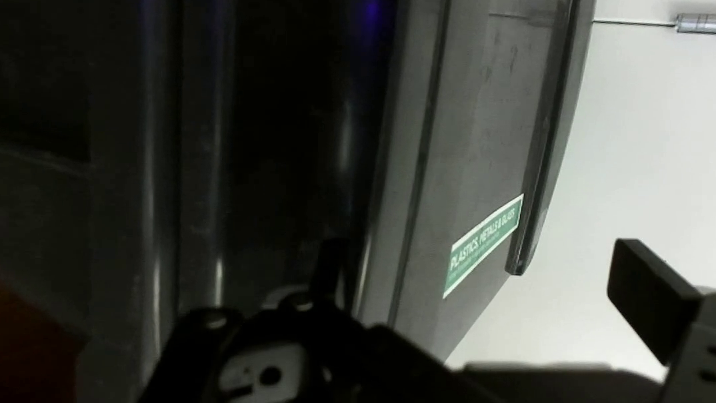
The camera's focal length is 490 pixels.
The surface at x=361, y=319 and the surface at x=406, y=192: distance? -> roughly 4.2 centimeters
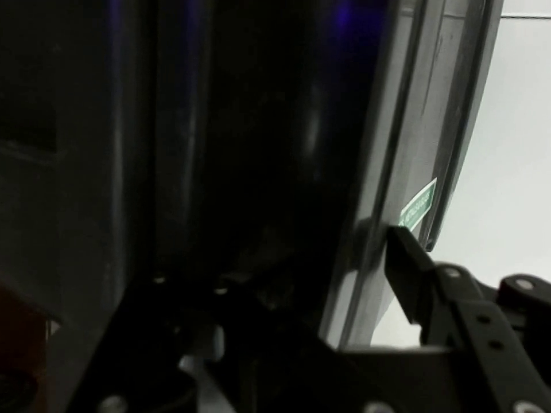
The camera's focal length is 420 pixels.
The surface at x=189, y=250 and the surface at x=339, y=293: distance? -> roughly 5.2 centimeters
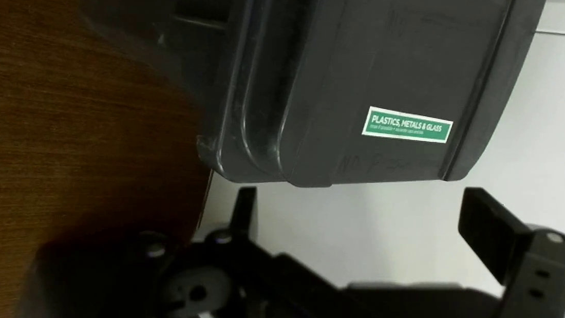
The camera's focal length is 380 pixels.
The surface at x=107, y=134 and the surface at x=119, y=188: distance? -> roughly 20.0 centimeters
